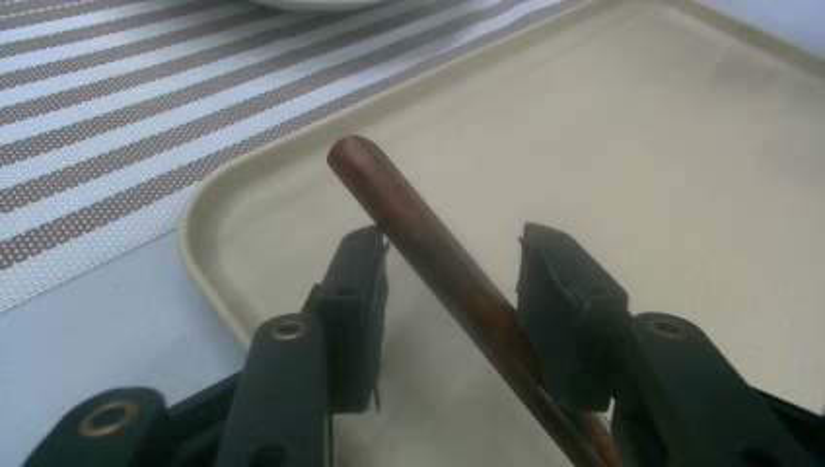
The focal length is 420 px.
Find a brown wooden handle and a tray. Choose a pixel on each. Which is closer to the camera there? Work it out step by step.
Brown wooden handle: pixel (467, 294), depth ≈ 9.1 cm
Tray: pixel (623, 129), depth ≈ 21.9 cm
Comparison: 9.1 < 21.9
Answer: brown wooden handle
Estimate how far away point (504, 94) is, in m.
0.220
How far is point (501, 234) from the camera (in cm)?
16.5
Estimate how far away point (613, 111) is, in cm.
22.7
